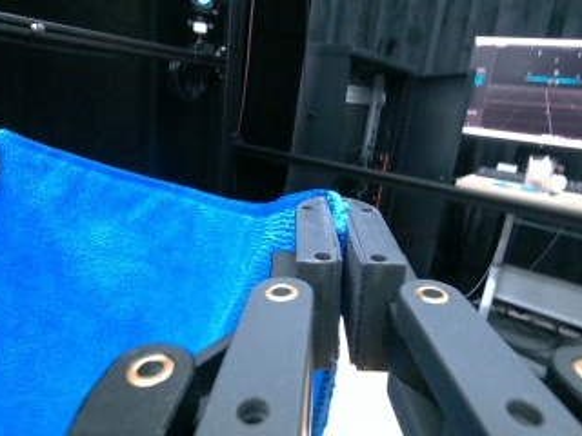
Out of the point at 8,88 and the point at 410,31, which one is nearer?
the point at 8,88

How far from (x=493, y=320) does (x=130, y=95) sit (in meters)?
1.850

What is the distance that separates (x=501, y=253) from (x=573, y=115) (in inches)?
21.62

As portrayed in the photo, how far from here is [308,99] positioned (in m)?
1.698

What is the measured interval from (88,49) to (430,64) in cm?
157.0

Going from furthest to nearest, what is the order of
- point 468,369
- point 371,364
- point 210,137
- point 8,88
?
1. point 210,137
2. point 8,88
3. point 371,364
4. point 468,369

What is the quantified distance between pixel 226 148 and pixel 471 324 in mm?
1586

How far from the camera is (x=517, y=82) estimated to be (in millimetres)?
1396

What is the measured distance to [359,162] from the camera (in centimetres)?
216.5

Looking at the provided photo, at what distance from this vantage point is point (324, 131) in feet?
5.502

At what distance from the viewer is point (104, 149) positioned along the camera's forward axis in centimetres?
135.0

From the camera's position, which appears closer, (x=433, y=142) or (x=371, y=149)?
(x=433, y=142)

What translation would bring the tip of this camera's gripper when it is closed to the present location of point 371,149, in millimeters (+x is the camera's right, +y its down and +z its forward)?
(429, -377, 2025)

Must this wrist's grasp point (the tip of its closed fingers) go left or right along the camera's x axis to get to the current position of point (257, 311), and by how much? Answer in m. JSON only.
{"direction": "left", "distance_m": 0.017}

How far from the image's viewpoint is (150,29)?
4.364 feet

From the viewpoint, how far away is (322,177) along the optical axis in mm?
1650

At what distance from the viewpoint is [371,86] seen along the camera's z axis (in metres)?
2.078

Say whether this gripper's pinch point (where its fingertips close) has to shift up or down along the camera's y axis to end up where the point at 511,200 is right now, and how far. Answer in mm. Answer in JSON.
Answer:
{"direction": "up", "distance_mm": 53}

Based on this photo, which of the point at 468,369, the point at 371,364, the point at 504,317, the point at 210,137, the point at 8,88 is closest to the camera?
the point at 468,369

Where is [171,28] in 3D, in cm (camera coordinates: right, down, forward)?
(-41.3, -66.1, 137.8)

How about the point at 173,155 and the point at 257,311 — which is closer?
the point at 257,311

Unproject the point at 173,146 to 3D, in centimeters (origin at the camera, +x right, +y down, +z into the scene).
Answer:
(-44.9, -27.6, 152.9)

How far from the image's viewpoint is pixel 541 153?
168.5cm

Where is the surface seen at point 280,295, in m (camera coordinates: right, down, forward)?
(-0.002, 0.014, 0.074)

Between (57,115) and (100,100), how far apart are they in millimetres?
141

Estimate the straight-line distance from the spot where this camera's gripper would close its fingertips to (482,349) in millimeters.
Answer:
58

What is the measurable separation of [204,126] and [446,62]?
1243 mm
